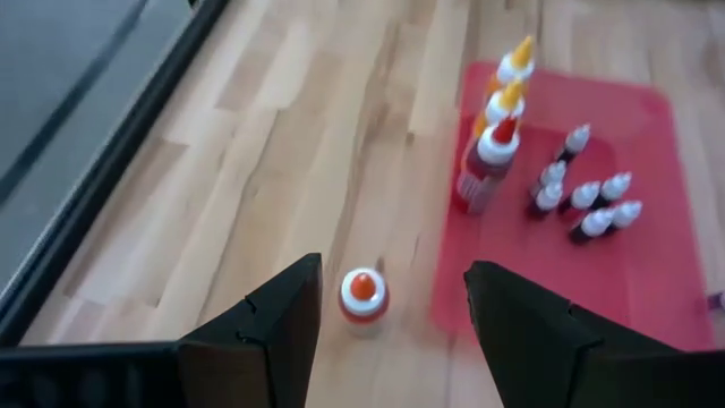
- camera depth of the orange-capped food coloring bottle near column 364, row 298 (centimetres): 24
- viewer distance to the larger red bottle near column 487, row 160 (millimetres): 280
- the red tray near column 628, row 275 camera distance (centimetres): 33
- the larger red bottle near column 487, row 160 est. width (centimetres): 4
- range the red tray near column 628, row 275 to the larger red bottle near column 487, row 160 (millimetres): 181
